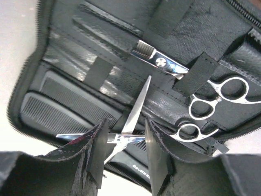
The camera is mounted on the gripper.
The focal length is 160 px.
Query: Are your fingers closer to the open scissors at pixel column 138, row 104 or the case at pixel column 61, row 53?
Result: Go with the open scissors.
